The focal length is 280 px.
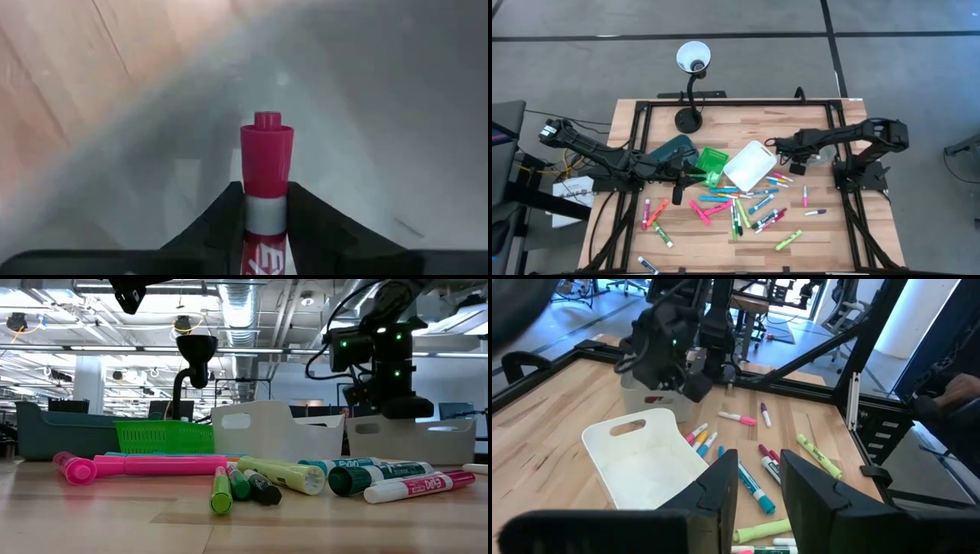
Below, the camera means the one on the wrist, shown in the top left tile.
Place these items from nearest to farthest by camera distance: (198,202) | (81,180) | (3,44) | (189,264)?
(189,264)
(3,44)
(81,180)
(198,202)

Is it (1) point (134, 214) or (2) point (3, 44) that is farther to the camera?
(1) point (134, 214)

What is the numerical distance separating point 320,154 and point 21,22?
131mm

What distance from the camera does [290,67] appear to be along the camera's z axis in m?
0.121

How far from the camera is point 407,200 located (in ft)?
0.590

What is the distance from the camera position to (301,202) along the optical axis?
0.283 ft

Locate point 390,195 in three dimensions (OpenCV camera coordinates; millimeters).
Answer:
(90, 36, 173)

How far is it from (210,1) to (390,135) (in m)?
0.118

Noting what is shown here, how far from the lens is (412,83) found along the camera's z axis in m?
0.147

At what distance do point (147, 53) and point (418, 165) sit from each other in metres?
0.165

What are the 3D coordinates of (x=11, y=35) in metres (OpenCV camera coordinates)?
(-0.073, -0.032, 0.085)

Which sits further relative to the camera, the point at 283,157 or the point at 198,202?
the point at 198,202

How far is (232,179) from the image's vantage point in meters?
0.130

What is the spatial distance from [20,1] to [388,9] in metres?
0.141

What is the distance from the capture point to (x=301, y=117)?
132 millimetres

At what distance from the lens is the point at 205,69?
4.29 inches

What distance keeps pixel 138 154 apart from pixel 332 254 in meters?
0.082

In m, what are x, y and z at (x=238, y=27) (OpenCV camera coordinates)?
(-0.002, -0.042, 0.108)

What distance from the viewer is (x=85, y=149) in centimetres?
10.4

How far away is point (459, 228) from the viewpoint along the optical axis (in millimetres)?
212

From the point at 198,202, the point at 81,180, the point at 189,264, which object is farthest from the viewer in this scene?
the point at 198,202

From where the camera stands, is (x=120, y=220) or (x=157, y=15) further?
(x=120, y=220)

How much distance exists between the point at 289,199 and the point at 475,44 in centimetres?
14.2
